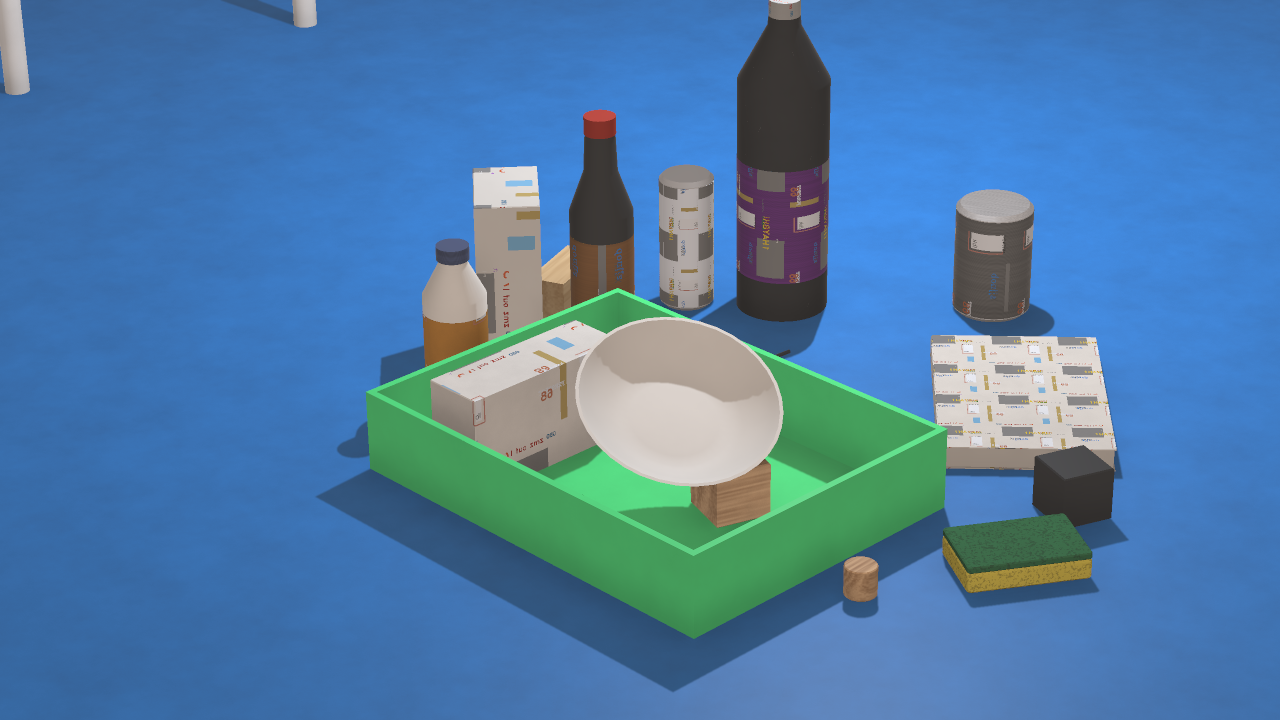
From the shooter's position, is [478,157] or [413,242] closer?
[413,242]

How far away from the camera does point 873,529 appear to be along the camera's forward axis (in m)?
2.443

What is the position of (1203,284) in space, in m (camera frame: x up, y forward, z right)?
(0.074, 2.903, 0.554)

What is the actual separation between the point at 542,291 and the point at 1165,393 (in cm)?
59.2

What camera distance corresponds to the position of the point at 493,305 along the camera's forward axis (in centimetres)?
271.4

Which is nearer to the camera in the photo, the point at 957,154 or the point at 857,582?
the point at 857,582

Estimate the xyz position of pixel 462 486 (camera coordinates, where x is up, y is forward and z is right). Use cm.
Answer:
(-10.6, 248.5, -14.9)

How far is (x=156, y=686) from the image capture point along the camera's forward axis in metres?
2.266

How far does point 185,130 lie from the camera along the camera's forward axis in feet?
10.828

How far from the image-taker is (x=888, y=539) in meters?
2.457

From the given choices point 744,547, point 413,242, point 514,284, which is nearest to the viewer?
point 744,547

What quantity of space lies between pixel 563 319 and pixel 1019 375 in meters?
0.417

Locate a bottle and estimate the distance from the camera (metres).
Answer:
(600, 217), 2.711 metres

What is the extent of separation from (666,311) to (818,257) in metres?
0.209

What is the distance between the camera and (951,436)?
101.40 inches

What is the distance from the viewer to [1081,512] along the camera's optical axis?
8.095ft

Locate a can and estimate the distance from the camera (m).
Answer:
(993,255), 2.796 m

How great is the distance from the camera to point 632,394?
2.498 meters

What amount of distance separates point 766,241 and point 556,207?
0.359m
